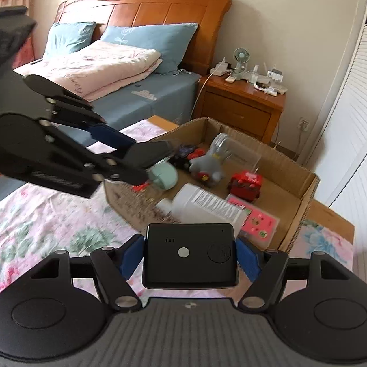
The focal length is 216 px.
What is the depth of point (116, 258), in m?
0.097
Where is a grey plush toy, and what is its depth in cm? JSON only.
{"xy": [211, 165], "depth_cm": 33.5}
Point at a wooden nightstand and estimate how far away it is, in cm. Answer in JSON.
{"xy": [241, 105], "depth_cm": 106.1}
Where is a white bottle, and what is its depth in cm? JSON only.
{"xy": [206, 207], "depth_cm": 24.1}
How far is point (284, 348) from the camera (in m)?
0.037
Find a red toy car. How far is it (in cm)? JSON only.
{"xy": [245, 184], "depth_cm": 33.5}
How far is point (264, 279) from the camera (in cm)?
6.9
